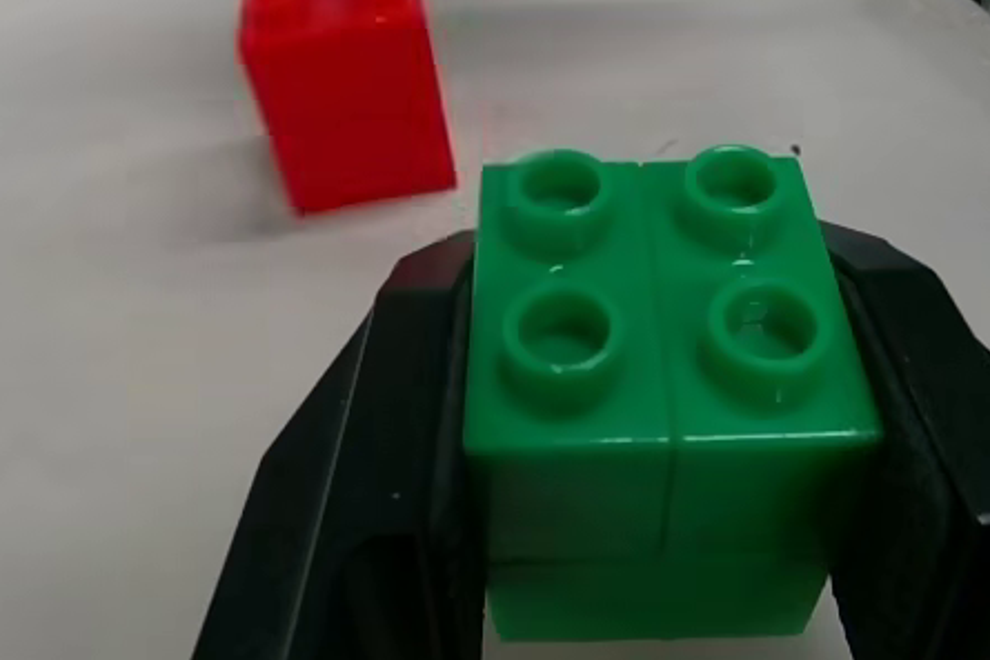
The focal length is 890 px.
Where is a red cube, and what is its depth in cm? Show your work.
Position in the image: (334, 38)
Endpoints: (252, 85), (431, 53)
Apparent span = √((431 - 252)² + (85 - 53)²) = 182 px
True span ≈ 2.9 cm
Distance = focal length · true span / apparent span = 890 · 2.9 / 182 = 14.2 cm
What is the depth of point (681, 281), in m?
0.075
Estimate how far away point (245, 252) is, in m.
0.153
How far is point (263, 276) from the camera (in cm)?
14.9
